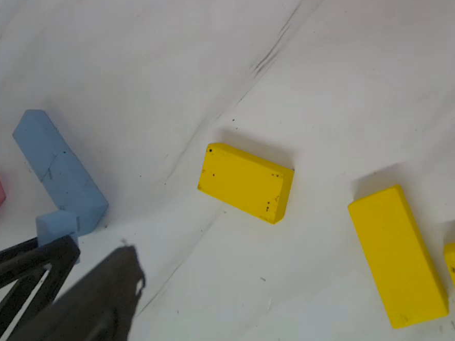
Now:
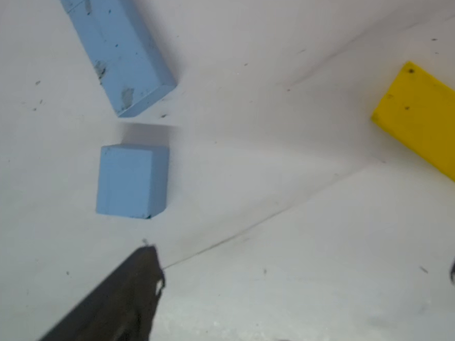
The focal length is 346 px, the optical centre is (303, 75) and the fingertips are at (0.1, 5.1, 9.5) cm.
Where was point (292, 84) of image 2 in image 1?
[166, 179]
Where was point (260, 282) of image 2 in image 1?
[177, 320]
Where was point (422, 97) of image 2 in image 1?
[219, 164]
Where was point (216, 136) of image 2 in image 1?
[134, 229]
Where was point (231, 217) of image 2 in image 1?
[152, 281]
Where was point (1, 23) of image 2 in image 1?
[19, 198]
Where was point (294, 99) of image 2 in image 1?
[169, 189]
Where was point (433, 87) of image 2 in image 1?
[223, 155]
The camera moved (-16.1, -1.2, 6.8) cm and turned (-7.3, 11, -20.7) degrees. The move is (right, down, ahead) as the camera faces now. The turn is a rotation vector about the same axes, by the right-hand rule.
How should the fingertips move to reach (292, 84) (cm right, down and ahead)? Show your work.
Same point in image 1: (166, 179)
Lens distortion: small
Without the rotation = (166, 179) rotated by (7.3, -11, 20.7) degrees = (63, 70)
Parallax in x = 63 - 292 = -229 px
Pixels from centre = 63 - 303 = -240 px
Depth = (focal length * move right - pixels from centre * move ahead) / parallax = (346 * (-16.1) - (-240) * 6.8) / (-229) = (-5570.6 - (-1632)) / (-229) = -3938.6 / (-229) = 17.2 cm
Right of the camera = (x - centre x) * depth / focal length = (292 - 303) * 17.2 / 346 = -0.5 cm
Down from the camera = (y - centre y) * depth / focal length = (84 - 75) * 17.2 / 346 = 0.4 cm
Offset = (right, down, depth) - fingertips = (-0.5, 0.4, 17.2) - (0.1, 5.1, 9.5) = (-0.6, -4.7, 7.7) cm
Between the fingers? no
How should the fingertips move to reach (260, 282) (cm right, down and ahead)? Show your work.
Same point in image 1: (177, 320)
Lens distortion: small
Without the rotation = (177, 320) rotated by (7.3, -11, 20.7) degrees = (31, 210)
Parallax in x = 31 - 260 = -229 px
Pixels from centre = 31 - 303 = -272 px
Depth = (focal length * move right - pixels from centre * move ahead) / parallax = (346 * (-16.1) - (-272) * 6.8) / (-229) = (-5570.6 - (-1849.6)) / (-229) = -3721 / (-229) = 16.2 cm
Right of the camera: about -2.0 cm
Down from the camera: about 9.1 cm
Offset = (right, down, depth) - fingertips = (-2.0, 9.1, 16.2) - (0.1, 5.1, 9.5) = (-2.1, 4.0, 6.7) cm
Between the fingers? no
